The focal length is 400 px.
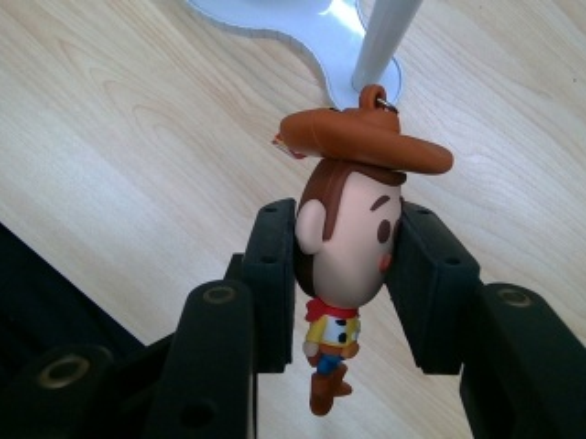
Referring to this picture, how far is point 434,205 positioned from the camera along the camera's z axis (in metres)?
0.31

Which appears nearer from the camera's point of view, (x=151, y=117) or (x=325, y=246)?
(x=325, y=246)

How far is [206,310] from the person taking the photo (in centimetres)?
6.9

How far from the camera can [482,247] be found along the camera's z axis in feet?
1.02

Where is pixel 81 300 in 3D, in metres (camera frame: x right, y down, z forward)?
(-0.199, 0.077, 0.381)

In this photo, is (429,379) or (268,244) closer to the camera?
(268,244)

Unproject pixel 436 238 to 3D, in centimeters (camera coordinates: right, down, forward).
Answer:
(3.2, 0.4, 8.7)

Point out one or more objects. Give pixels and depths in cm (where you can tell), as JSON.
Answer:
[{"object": "ring", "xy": [385, 105]}, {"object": "wide brown hat", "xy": [367, 138], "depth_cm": 8.4}]

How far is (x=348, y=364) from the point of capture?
318 millimetres

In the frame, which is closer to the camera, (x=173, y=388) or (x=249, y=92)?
(x=173, y=388)

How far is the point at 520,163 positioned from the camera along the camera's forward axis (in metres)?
0.31

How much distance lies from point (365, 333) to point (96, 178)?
0.807 ft

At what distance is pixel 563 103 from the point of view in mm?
304

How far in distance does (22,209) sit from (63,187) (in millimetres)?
36

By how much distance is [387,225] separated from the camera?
96mm

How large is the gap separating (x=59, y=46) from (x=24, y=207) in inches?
5.06

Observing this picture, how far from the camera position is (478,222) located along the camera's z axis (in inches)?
12.22

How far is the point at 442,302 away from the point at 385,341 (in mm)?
257
